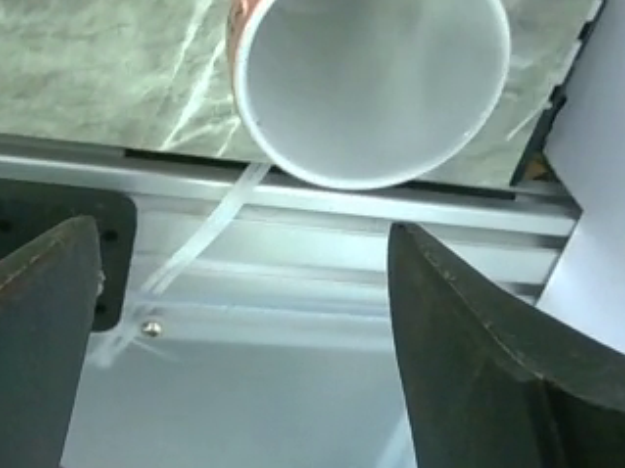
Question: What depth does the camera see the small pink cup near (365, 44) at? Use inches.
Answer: That's 9.3in.

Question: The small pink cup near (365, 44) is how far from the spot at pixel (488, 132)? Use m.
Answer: The distance is about 0.098m.

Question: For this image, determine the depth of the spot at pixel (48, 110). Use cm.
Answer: About 27.1cm.

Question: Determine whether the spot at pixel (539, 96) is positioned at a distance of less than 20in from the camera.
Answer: Yep.

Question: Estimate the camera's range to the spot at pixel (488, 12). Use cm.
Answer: 18.2cm.

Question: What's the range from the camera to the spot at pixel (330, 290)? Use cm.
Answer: It's roughly 35.2cm from the lens.

